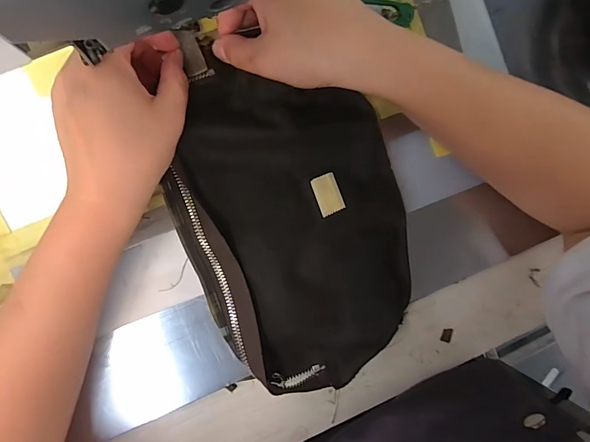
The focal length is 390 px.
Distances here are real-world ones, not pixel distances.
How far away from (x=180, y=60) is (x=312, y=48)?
0.322 feet

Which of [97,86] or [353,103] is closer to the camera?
[97,86]

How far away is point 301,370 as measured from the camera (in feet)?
0.950

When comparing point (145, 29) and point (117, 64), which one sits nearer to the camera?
point (145, 29)

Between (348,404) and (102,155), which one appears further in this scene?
(348,404)

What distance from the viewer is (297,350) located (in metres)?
0.289

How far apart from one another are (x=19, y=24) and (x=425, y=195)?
0.269 meters

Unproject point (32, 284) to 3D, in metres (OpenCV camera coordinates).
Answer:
(-0.147, 0.035, 0.213)

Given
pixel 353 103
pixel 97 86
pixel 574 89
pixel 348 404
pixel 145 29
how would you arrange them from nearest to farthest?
1. pixel 145 29
2. pixel 97 86
3. pixel 353 103
4. pixel 348 404
5. pixel 574 89

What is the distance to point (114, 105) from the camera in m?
0.217

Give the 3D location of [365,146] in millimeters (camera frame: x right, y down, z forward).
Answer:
(51, -54, 281)

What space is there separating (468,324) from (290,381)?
159 millimetres

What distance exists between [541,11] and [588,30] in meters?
0.048

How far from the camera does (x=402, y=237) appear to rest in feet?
0.977

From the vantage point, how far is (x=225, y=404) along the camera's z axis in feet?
0.986

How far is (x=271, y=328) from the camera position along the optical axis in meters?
0.283

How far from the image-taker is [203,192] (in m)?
0.275

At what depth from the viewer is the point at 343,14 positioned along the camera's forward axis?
0.216 m

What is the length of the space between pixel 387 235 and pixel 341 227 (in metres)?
0.036

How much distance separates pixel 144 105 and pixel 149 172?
40 millimetres

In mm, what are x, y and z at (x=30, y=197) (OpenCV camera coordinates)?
(-189, -17, 270)

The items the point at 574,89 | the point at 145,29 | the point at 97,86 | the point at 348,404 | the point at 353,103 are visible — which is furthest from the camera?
the point at 574,89

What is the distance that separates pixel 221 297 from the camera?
0.278m
